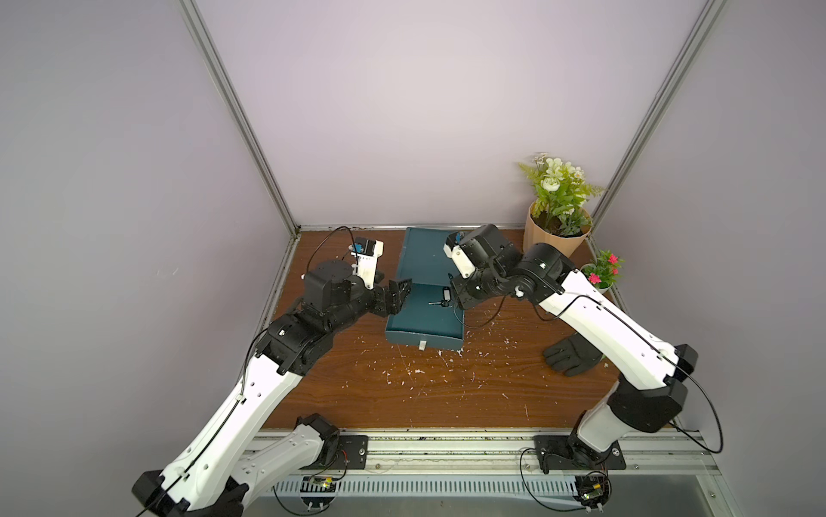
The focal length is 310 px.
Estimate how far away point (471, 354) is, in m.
0.909
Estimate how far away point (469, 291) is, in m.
0.606
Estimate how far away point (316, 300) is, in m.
0.461
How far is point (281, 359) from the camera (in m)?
0.436
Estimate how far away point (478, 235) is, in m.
0.495
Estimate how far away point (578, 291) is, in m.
0.440
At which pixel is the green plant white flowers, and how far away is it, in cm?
(562, 189), 91.5 cm
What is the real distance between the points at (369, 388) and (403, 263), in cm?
35.3
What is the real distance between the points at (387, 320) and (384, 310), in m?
0.186
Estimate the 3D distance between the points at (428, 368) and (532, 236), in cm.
53.3
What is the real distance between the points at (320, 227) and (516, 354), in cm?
89.1
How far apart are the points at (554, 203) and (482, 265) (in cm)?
59.5
